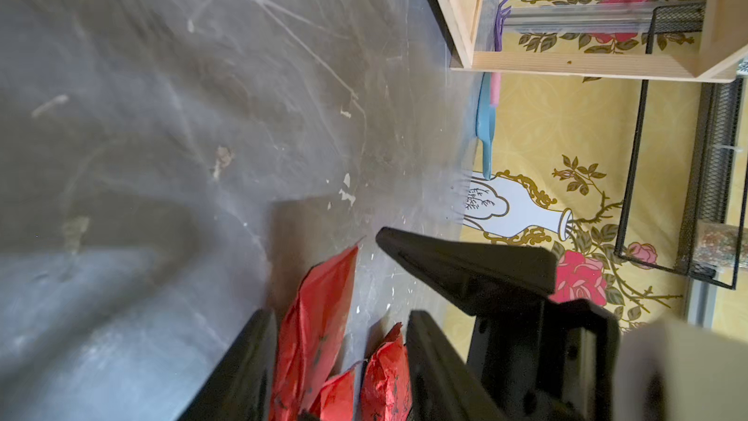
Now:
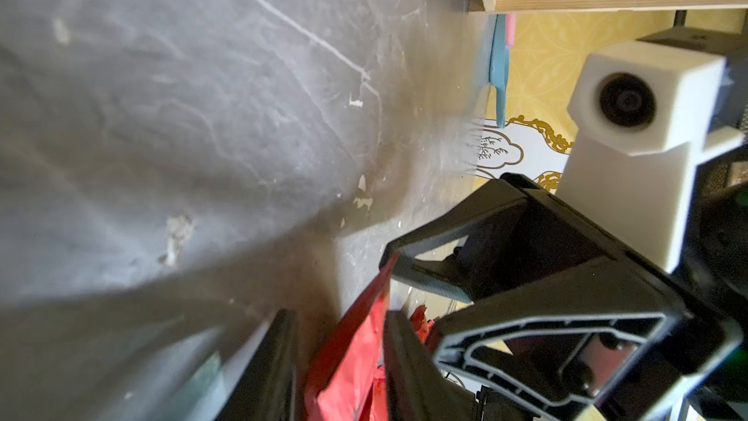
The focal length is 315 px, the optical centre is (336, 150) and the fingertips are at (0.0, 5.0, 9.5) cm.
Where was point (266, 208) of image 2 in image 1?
[275, 167]
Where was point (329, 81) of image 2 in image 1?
[326, 91]
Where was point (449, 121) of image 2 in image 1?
[431, 160]
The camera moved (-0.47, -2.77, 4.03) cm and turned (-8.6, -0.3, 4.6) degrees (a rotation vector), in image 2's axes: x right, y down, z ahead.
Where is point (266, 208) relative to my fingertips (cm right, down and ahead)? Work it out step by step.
Match in image 1: (275, 167)
Lens distortion: small
Corrected for the turn = (275, 167) rotated by (8.6, 0.3, -4.6) degrees = (276, 124)
Disparity in y = 124 - 208 = -84 px
Pixels from centre = 124 - 150 = -26 px
Depth = (focal length * move down - pixels from centre * move ahead) / disparity = (315 * (-2.77) - (-26) * 4.03) / (-84) = (-872.55 - (-104.78)) / (-84) = -767.77 / (-84) = 9.1 cm
Right of the camera = (x - centre x) * depth / focal length = (266 - 336) * 9.1 / 315 = -2.0 cm
Down from the camera = (y - centre y) * depth / focal length = (208 - 150) * 9.1 / 315 = 1.7 cm
From the fingertips = (right, down, depth) - fingertips = (-2.0, 1.7, 9.1) - (0.0, 5.0, 9.5) = (-2.0, -3.3, -0.4) cm
Would the fingertips close on that exact spot? no
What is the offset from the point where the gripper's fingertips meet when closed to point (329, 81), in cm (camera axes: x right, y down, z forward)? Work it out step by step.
Match in image 1: (326, 91)
Lens distortion: small
Corrected for the turn = (326, 91) rotated by (8.6, 0.3, -4.6) degrees = (320, 41)
Disparity in y = 41 - 81 = -40 px
Pixels from centre = 41 - 150 = -109 px
Depth = (focal length * move down - pixels from centre * move ahead) / disparity = (315 * (-2.77) - (-109) * 4.03) / (-40) = (-872.55 - (-439.27)) / (-40) = -433.28 / (-40) = 10.8 cm
Right of the camera ~ -0.2 cm
Down from the camera ~ -2.2 cm
From the fingertips = (right, down, depth) - fingertips = (-0.2, -2.2, 10.8) - (0.0, 5.0, 9.5) = (-0.2, -7.2, 1.3) cm
Would the fingertips close on that exact spot? no
